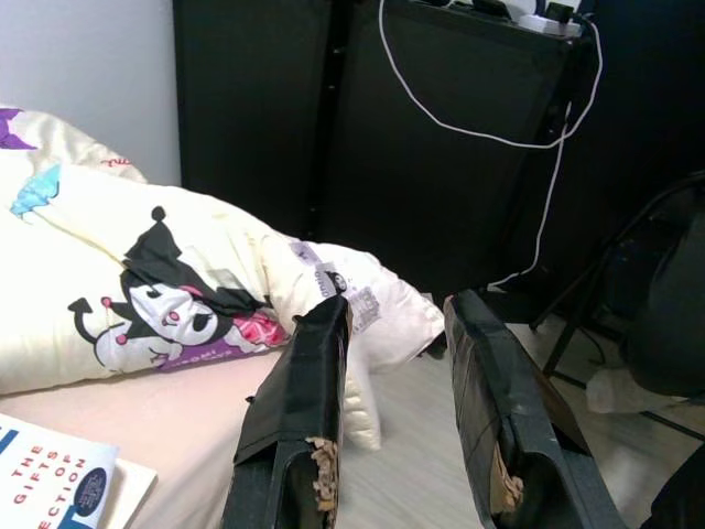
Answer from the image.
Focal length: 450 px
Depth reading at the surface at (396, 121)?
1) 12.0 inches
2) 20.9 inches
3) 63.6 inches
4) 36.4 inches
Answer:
4
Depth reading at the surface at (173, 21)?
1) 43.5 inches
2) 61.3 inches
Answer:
1
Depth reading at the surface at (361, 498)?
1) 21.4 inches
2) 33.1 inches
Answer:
2
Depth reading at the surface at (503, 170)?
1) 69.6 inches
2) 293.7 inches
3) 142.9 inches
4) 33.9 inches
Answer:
4
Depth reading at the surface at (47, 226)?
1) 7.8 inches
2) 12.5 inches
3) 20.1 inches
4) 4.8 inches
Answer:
3
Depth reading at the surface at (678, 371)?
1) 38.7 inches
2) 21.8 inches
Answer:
2
